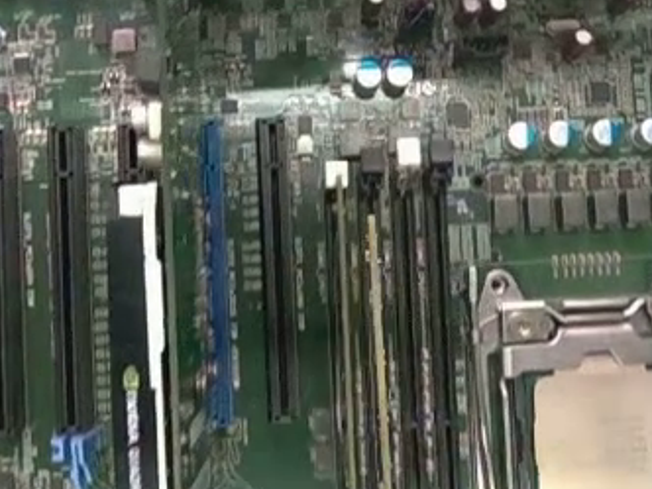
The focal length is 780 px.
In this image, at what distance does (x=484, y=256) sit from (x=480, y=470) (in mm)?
65

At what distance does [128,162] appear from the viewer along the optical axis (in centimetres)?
22.8

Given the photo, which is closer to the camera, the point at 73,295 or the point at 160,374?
the point at 160,374

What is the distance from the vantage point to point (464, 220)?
23.9cm

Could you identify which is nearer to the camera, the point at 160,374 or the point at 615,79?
the point at 160,374

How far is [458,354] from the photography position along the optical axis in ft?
0.779

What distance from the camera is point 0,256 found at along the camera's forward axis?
22.5 centimetres

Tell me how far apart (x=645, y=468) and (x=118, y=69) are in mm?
199

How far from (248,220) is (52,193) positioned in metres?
0.057

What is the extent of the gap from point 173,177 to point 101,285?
0.075 m

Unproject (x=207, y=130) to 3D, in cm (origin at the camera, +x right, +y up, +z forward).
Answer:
(-3.4, 3.3, 22.7)

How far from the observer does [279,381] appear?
0.234m

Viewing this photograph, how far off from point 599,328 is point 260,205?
0.109 meters

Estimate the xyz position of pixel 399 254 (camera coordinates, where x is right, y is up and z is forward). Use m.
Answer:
(0.022, -0.003, 0.236)

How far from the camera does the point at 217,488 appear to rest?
23.5 cm

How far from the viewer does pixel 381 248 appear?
234mm

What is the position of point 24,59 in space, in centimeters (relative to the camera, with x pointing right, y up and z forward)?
(-9.1, 5.6, 23.7)

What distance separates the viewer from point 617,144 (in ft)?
0.790

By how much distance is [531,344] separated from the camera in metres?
0.234

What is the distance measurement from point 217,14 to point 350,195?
7.0cm
